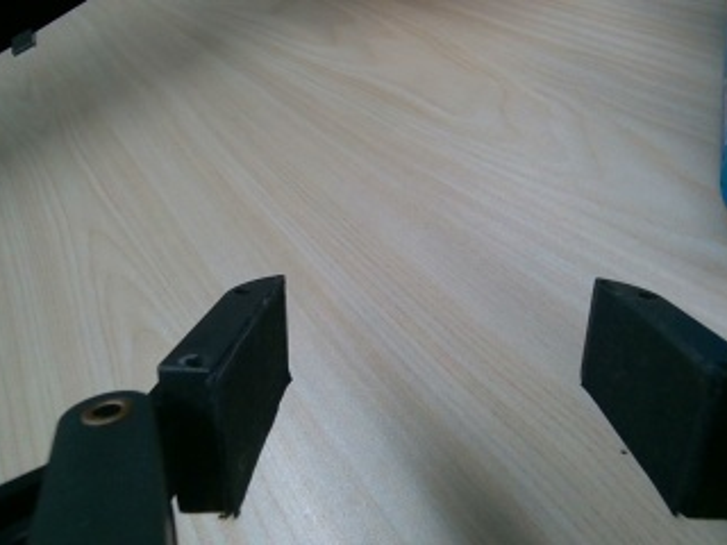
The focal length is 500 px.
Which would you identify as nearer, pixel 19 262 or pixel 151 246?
pixel 151 246

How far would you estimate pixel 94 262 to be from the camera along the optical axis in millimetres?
237

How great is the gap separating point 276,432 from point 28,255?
7.33 inches

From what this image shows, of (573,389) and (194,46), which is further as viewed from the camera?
(194,46)

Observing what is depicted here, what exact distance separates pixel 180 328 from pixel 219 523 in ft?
0.254

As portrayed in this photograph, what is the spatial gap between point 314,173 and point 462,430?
13.3cm

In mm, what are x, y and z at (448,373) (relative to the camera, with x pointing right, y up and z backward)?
(26, -30, -147)

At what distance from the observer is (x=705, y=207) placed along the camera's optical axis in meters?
0.148

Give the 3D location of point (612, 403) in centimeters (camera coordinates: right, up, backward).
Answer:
(4.5, -2.4, -8.7)

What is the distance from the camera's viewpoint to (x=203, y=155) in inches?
10.28

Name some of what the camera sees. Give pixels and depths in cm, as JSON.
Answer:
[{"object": "bench", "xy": [419, 171], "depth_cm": 20.1}]

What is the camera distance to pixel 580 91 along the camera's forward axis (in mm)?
196

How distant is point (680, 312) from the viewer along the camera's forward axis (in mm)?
78

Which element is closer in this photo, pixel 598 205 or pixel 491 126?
pixel 598 205

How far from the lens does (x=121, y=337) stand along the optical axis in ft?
0.664

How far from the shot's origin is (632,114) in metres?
0.179

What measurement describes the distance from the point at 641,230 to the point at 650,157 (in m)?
0.032

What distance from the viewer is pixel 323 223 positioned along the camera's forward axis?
0.202 m
